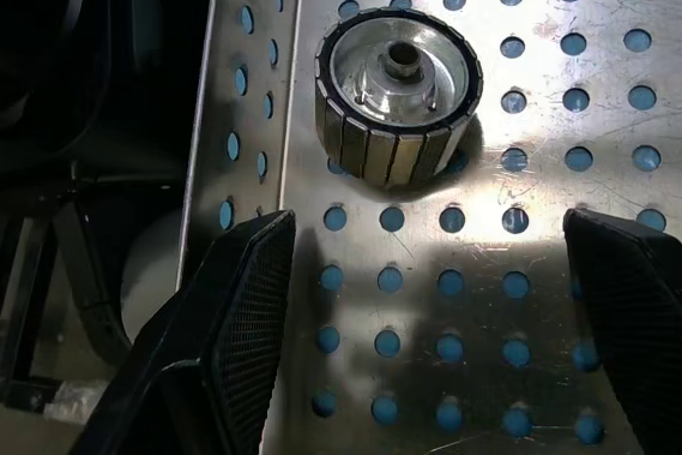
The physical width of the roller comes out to 4 centimeters.
